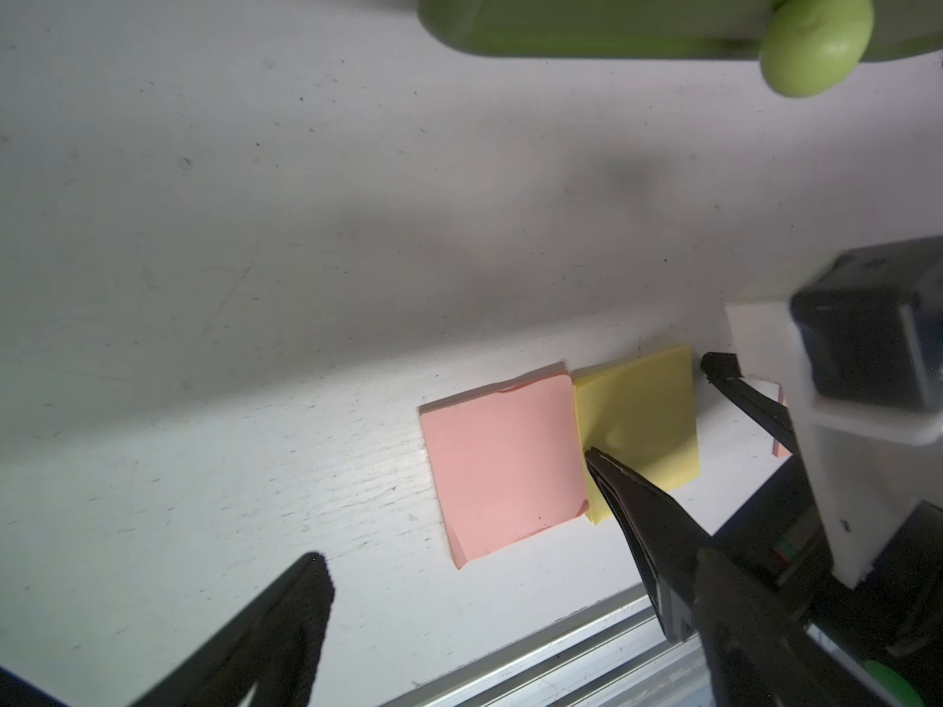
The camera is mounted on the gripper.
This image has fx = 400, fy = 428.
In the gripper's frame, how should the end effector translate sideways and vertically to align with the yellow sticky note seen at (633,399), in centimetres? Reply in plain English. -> In the gripper's frame, pointing the fingers straight at the yellow sticky note seen at (633,399) calls for a shift of 6.2 centimeters right and 3.7 centimeters down.
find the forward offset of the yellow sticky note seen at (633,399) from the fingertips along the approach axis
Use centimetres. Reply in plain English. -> 12.6 centimeters from the fingertips.
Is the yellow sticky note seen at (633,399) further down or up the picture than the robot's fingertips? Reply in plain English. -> The yellow sticky note seen at (633,399) is further up in the picture.
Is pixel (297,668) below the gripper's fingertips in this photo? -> Yes.
